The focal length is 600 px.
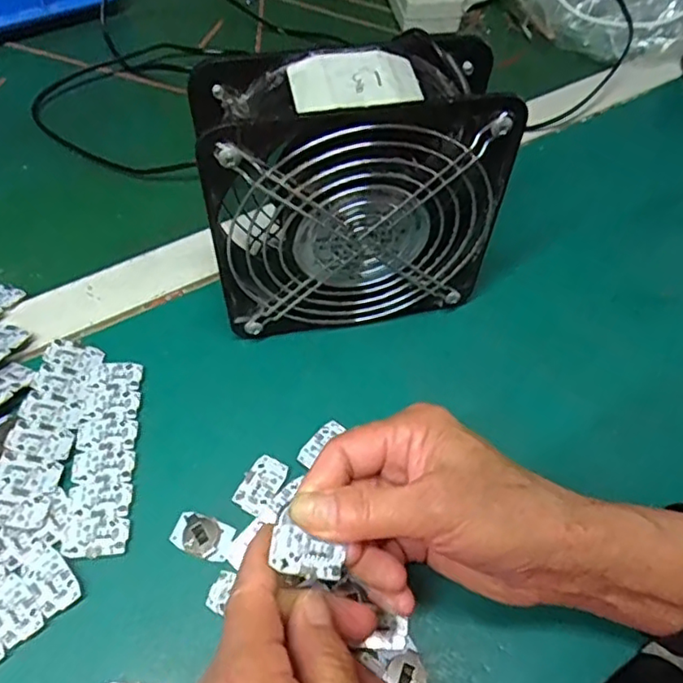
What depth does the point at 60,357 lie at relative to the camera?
34.0cm

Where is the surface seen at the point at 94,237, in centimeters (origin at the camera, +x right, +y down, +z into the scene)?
(-17.1, -7.2, 41.9)

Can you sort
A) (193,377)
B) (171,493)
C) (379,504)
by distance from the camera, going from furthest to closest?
1. (193,377)
2. (171,493)
3. (379,504)

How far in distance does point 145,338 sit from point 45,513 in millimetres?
114

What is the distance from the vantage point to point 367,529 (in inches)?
9.01

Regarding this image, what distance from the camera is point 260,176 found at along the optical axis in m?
0.261

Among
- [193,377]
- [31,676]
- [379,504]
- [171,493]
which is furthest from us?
[193,377]

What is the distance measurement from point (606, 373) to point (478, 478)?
0.172 meters

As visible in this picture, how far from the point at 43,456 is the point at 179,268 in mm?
145

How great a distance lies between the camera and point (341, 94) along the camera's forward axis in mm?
257

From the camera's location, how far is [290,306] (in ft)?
1.120

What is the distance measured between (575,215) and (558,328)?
0.106 meters

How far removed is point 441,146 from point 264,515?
0.632ft

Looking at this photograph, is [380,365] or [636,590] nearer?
[636,590]

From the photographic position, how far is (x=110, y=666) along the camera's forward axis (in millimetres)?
262

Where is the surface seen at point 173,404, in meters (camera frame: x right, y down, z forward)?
(-0.093, 0.035, 0.335)

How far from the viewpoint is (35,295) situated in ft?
1.242

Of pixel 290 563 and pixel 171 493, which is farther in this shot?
pixel 171 493

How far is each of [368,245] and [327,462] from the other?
0.398ft

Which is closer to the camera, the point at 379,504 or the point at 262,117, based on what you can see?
the point at 379,504

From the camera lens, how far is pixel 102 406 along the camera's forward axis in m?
0.328

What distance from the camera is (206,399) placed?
0.340m

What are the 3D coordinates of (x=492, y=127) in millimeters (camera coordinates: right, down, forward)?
(67, -95, 268)
